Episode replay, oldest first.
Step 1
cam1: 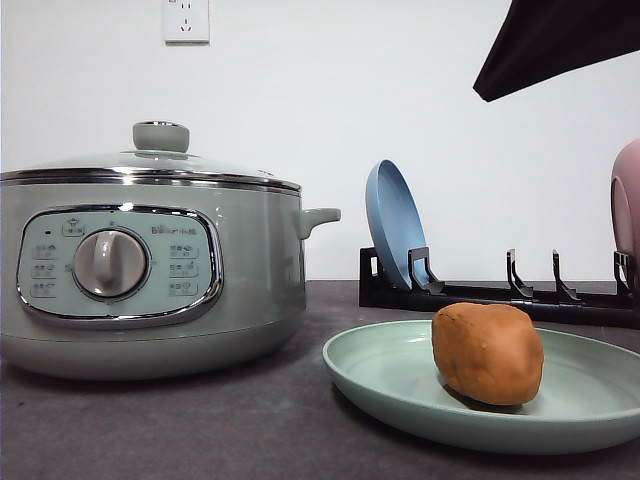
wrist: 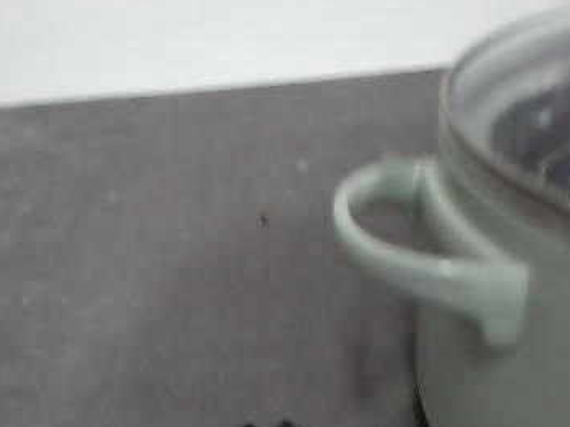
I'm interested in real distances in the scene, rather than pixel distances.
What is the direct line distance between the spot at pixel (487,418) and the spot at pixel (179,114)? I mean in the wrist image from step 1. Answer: 53.8 centimeters.
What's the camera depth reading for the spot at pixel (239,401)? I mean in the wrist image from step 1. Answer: 33.5 centimeters.
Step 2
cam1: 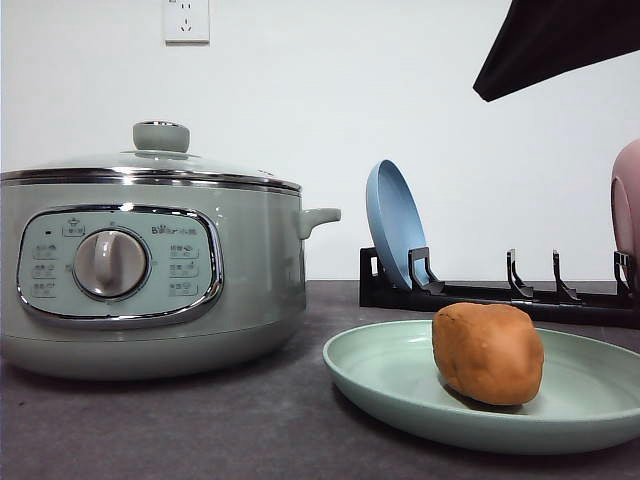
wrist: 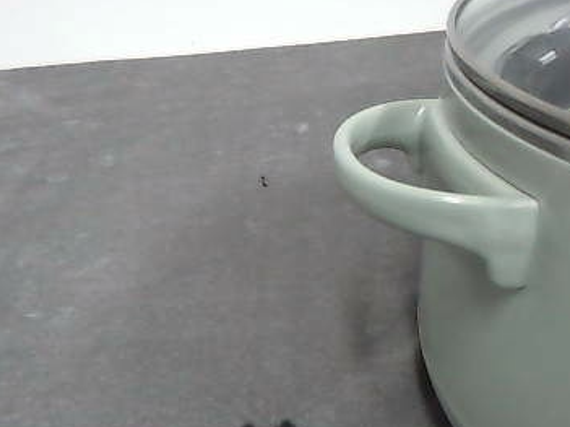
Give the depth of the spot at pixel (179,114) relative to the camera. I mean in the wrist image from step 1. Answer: 70.7 centimeters.
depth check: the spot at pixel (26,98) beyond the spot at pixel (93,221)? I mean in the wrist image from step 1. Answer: Yes.
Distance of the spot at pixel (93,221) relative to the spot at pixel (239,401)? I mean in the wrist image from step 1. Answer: 22.7 centimeters.
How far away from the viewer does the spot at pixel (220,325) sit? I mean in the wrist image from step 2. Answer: 35.4 centimeters.
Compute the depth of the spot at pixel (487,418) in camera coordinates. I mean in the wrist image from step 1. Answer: 21.8 centimeters.
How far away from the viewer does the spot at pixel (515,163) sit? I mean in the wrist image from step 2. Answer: 17.8 centimeters.
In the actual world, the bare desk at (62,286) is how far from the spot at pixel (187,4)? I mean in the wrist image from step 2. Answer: 40.0 centimeters.
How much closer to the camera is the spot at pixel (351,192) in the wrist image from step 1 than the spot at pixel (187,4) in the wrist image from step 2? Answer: 48.7 centimeters.
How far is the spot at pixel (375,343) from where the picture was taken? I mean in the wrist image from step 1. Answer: 36.4 centimeters.
